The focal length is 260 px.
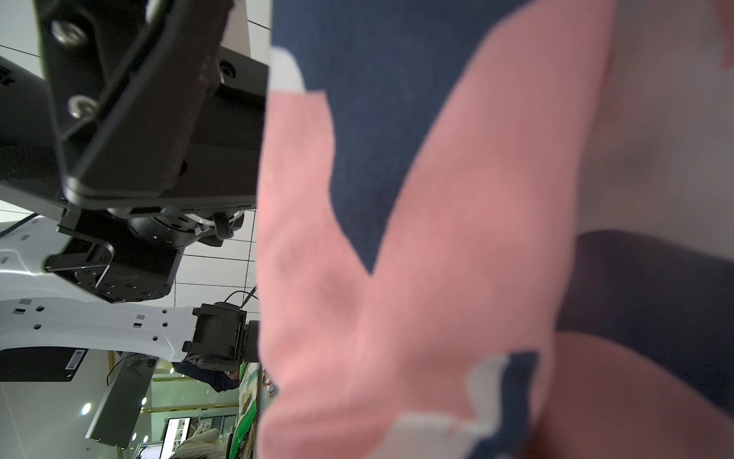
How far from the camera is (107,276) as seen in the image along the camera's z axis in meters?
0.184

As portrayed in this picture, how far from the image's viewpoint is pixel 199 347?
35.3 cm

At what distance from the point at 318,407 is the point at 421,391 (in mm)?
24

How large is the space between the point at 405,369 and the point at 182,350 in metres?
0.407

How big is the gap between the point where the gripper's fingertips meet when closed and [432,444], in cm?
4.4

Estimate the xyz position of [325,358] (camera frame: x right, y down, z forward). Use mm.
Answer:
(-8, 28, 60)

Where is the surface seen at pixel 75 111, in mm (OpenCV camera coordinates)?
(-65, -25, 58)

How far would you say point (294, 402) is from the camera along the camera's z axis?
0.061m

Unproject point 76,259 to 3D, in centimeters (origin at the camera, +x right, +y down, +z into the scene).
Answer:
(-19.2, 1.9, 17.3)

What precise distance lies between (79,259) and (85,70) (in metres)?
0.176

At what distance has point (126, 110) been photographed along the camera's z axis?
0.186ft

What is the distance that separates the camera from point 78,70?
0.061m

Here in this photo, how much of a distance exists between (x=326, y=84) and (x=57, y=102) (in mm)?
63

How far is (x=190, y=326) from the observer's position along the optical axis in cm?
36.4

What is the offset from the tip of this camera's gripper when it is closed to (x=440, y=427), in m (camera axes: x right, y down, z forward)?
(0.017, -0.011, -0.040)

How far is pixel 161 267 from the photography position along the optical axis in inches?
7.62

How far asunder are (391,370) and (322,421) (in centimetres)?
2.0

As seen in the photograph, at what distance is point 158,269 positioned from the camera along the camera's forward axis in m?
0.192

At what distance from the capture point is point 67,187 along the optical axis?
60 millimetres
